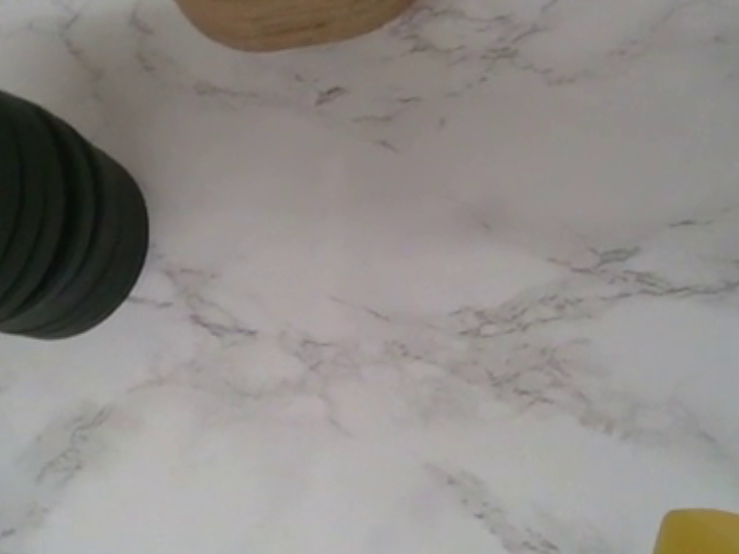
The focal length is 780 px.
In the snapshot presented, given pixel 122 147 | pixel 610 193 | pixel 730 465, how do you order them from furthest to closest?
pixel 122 147 > pixel 610 193 > pixel 730 465

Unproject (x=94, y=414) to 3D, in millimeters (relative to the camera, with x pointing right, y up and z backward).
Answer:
(-116, -58, -321)

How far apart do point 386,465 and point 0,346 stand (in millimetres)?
177

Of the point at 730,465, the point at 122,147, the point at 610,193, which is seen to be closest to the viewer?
the point at 730,465

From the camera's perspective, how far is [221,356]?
31.9 centimetres

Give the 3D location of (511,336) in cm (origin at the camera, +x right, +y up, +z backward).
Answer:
(5.2, -2.2, -30.5)

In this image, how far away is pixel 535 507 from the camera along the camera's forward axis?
0.293 m

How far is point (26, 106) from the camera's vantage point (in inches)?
10.35

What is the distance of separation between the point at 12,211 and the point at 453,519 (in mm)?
190

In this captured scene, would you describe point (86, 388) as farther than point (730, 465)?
Yes

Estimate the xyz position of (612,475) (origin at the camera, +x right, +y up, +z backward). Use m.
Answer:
(0.085, -0.070, -0.292)

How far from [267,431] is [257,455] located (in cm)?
1.0

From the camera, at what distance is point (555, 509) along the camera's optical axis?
0.292 m

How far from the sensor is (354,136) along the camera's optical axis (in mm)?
328

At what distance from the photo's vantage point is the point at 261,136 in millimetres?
334

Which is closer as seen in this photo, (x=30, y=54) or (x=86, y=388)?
(x=86, y=388)

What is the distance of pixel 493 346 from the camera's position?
305mm

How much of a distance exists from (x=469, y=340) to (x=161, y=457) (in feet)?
0.434

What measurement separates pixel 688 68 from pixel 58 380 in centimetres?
28.5

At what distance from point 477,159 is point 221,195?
0.108m

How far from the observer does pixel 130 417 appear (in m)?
0.319

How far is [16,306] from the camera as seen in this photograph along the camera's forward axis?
10.56 inches
